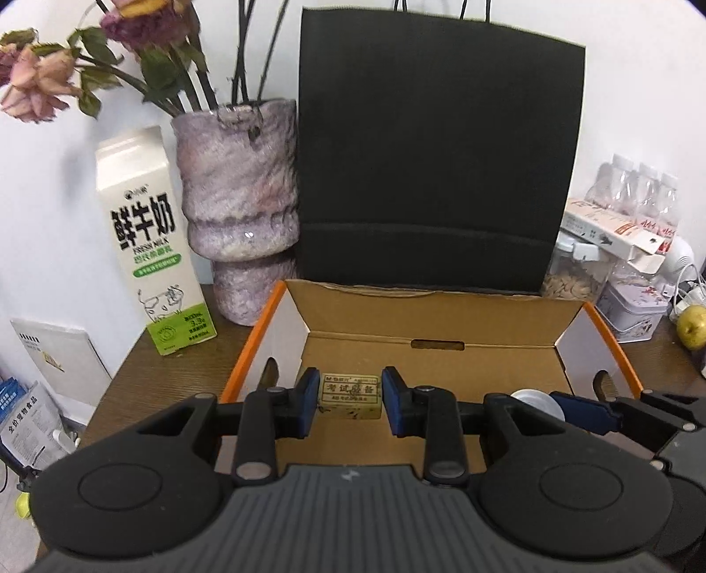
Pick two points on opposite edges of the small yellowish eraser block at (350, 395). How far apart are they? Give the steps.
True size ≈ 1.9 cm
Endpoints: (349, 418), (351, 374)
Apparent size = sqrt((351 - 349)^2 + (418 - 374)^2) = 44 px
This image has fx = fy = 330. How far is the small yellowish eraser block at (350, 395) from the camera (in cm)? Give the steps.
Distance from the camera = focal length * true size / apparent size = 330 * 1.9 / 44 = 14.2 cm
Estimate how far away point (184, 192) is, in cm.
27.5
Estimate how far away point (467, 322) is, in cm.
32.2
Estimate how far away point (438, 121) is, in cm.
23.9
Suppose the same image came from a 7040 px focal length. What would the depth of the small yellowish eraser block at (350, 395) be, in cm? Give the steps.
Distance from the camera = focal length * true size / apparent size = 7040 * 1.9 / 44 = 304.0 cm
